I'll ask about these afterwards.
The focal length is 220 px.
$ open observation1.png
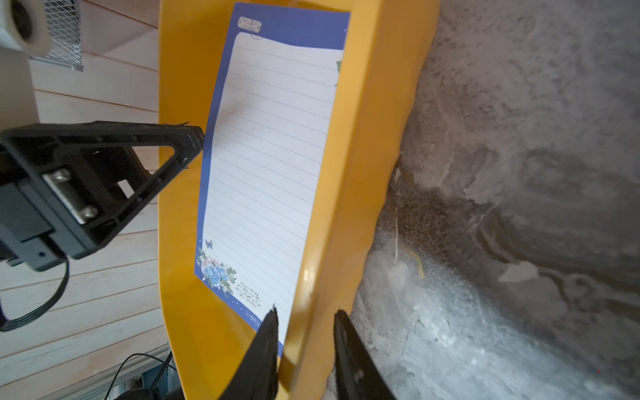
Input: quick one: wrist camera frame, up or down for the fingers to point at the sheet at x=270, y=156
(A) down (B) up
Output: B
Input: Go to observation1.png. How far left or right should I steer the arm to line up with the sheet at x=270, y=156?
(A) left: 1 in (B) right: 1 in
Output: A
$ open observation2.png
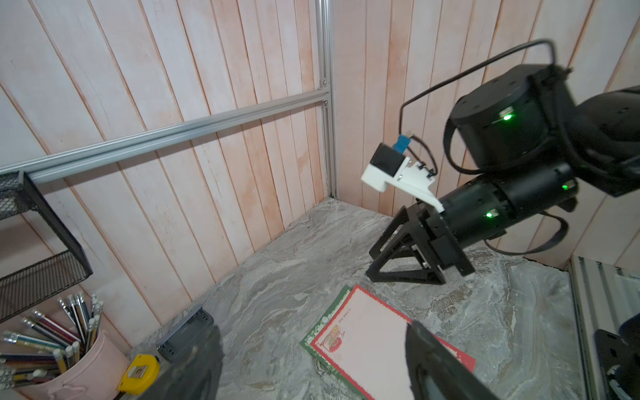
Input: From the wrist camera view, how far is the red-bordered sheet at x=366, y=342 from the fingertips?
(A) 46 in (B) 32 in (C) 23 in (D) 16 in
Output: D
